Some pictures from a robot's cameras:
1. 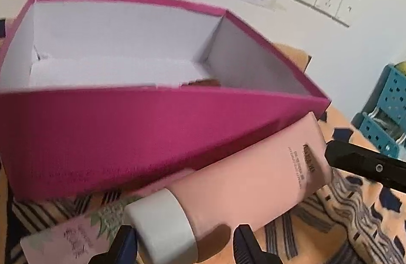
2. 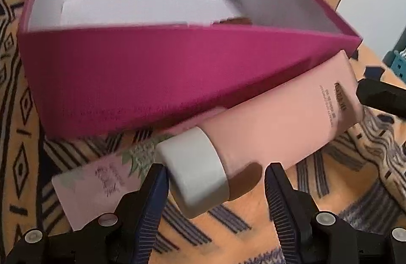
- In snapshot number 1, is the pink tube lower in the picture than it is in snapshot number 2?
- yes
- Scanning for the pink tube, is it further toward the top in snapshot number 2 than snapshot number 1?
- yes
